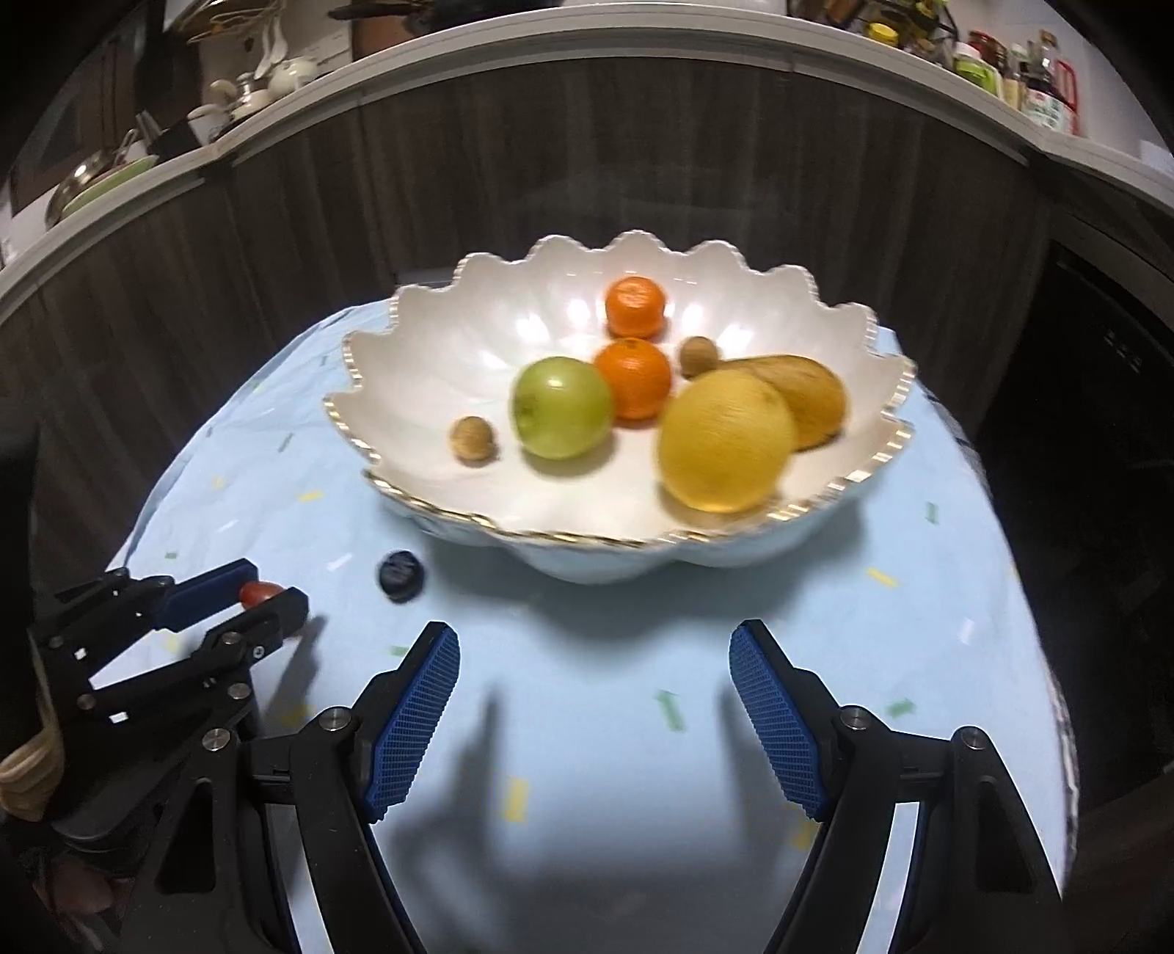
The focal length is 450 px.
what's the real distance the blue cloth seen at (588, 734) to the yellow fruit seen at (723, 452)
4.3 inches
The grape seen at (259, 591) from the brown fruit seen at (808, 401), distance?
10.0 inches
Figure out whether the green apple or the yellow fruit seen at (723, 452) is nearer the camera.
the yellow fruit
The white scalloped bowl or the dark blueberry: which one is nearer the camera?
the dark blueberry
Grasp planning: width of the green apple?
1.9 inches
